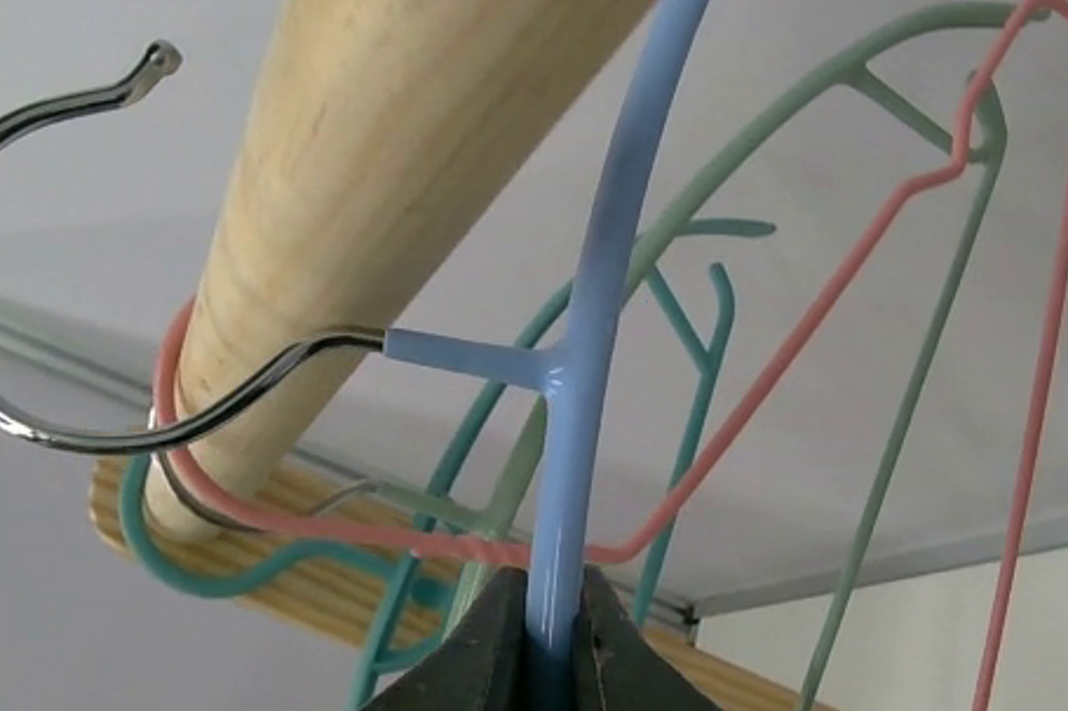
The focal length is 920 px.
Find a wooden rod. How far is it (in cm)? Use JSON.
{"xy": [449, 17], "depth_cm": 6.9}
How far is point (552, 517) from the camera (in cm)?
11.6
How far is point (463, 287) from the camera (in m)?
0.62
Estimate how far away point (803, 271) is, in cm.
51.8
